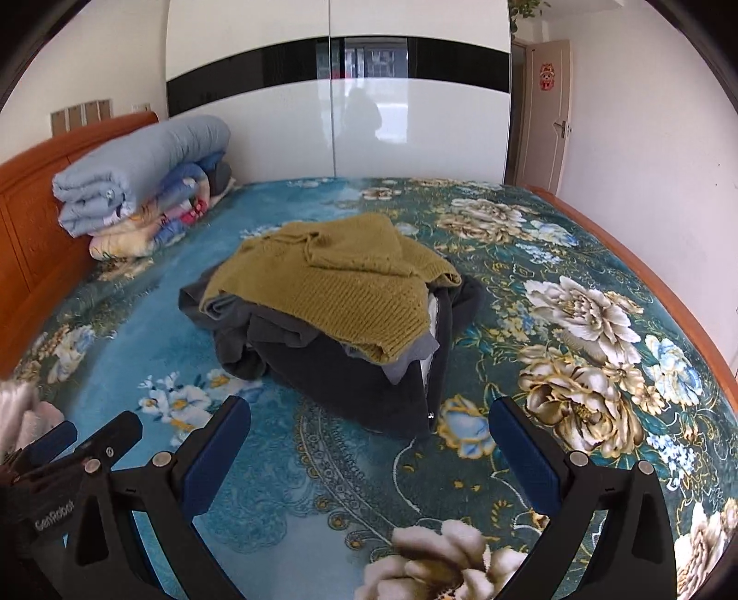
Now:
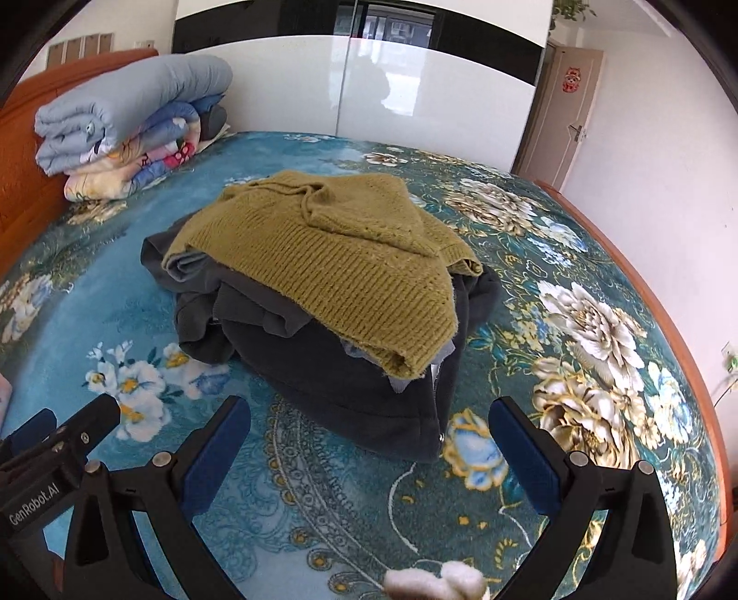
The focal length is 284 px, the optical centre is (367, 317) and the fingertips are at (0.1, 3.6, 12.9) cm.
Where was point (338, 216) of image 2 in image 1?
[331, 256]
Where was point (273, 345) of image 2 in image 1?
[293, 356]
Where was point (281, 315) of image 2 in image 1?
[296, 331]
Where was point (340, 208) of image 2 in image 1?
[332, 250]
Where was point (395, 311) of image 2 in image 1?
[376, 318]
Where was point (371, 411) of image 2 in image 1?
[373, 400]
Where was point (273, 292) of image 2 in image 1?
[290, 316]
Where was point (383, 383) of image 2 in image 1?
[380, 377]
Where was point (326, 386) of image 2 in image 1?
[336, 382]
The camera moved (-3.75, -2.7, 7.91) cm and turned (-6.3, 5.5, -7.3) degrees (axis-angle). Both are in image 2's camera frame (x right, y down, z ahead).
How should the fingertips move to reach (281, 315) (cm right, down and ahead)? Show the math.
Match in image 1: (296, 331)
Lens distortion: small
Without the rotation = (296, 331) rotated by (6.3, -5.5, 7.3) degrees = (267, 289)
Disparity in y = 289 - 315 = -26 px
Pixels from centre = 289 - 317 = -28 px
Depth = (focal length * move down - pixels from centre * move ahead) / disparity = (284 * (-2.7) - (-28) * 7.91) / (-26) = (-766.8 - (-221.48)) / (-26) = -545.32 / (-26) = 21.0 cm
Right of the camera: about -6.6 cm
Down from the camera: about -0.2 cm
From the fingertips = (right, down, depth) - fingertips = (-6.6, -0.2, 21.0) - (0.1, 3.6, 12.9) = (-6.7, -3.8, 8.1) cm
If I closed now, would that point be between the fingertips? no
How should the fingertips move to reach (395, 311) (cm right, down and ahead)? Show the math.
Match in image 1: (376, 318)
Lens distortion: small
Without the rotation = (376, 318) rotated by (6.3, -5.5, 7.3) degrees = (351, 286)
Disparity in x = 351 - 395 = -44 px
Pixels from centre = 351 - 367 = -16 px
Depth = (focal length * move right - pixels from centre * move ahead) / disparity = (284 * (-3.75) - (-16) * 7.91) / (-44) = (-1065 - (-126.56)) / (-44) = -938.44 / (-44) = 21.3 cm
Right of the camera = (x - centre x) * depth / focal length = (395 - 367) * 21.3 / 284 = 2.1 cm
Down from the camera = (y - centre y) * depth / focal length = (311 - 317) * 21.3 / 284 = -0.5 cm
From the fingertips = (right, down, depth) - fingertips = (2.1, -0.5, 21.3) - (0.1, 3.6, 12.9) = (2.0, -4.1, 8.4) cm
If I closed now, would that point be between the fingertips? no
